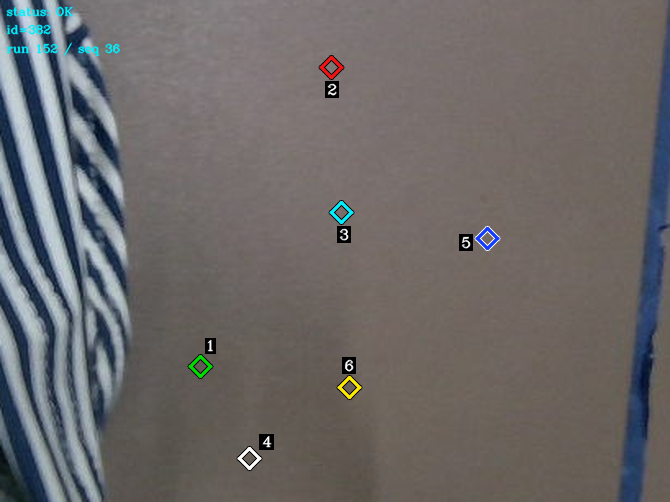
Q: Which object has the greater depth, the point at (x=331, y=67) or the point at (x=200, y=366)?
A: The point at (x=331, y=67)
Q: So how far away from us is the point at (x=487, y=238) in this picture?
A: 22.4 cm
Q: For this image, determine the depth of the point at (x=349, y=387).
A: 19.3 cm
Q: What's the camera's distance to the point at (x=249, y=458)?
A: 17.6 cm
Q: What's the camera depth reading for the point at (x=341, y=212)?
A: 19.8 cm
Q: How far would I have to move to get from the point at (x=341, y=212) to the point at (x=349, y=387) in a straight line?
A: 4.5 cm
